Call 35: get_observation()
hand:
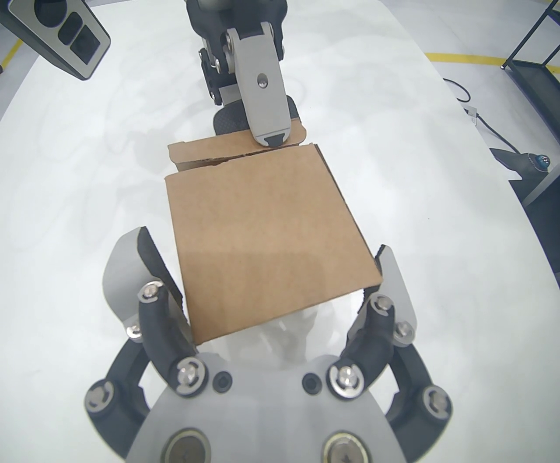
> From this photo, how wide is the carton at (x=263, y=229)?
84 mm
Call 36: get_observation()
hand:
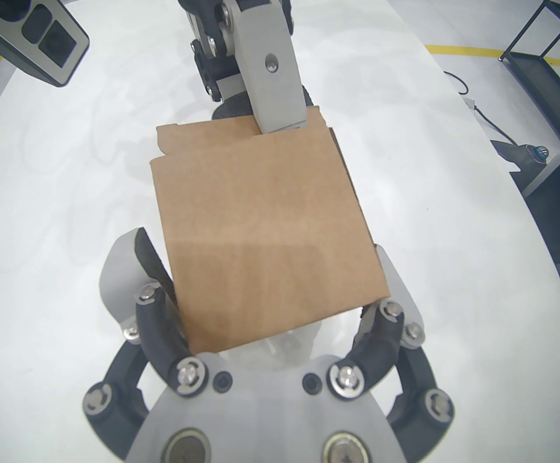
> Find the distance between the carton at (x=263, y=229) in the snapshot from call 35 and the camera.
98 mm
